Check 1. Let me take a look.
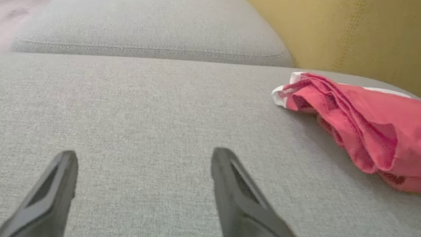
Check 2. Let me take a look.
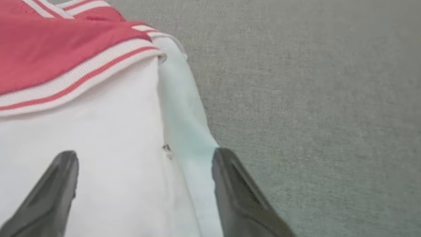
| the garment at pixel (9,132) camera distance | 12.2 centimeters |
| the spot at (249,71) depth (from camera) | 22.3 centimeters |
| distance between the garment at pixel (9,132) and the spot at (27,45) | 5.6 centimeters |
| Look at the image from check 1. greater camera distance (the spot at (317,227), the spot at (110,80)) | the spot at (110,80) |
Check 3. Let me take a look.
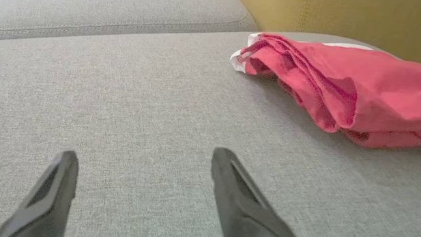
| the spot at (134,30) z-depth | 56.9 centimeters |
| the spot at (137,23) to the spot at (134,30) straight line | 1.5 centimeters |
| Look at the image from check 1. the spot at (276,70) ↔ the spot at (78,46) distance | 34.2 centimeters |
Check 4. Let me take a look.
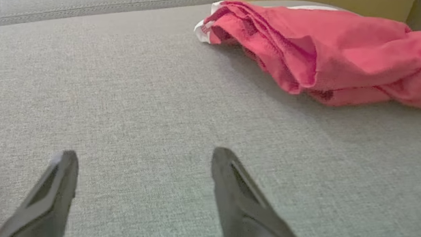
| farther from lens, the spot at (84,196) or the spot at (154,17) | the spot at (154,17) |
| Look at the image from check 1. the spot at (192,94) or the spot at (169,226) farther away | the spot at (192,94) |
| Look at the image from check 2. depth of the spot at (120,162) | 12.1 centimeters |
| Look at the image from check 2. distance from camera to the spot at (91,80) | 14.6 centimeters |
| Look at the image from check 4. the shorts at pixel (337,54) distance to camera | 21.9 centimeters |
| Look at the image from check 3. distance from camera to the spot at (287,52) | 27.9 centimeters |
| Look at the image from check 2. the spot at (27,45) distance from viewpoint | 15.6 centimeters |
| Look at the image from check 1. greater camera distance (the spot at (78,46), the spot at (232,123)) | the spot at (78,46) |
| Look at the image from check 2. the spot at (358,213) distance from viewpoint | 16.2 centimeters |
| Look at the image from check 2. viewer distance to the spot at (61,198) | 8.1 centimeters |
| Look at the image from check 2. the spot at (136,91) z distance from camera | 14.4 centimeters |
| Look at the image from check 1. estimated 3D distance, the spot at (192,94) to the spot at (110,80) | 8.9 centimeters |
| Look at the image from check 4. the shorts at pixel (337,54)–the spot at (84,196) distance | 16.8 centimeters |
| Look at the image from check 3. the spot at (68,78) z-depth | 28.5 centimeters |
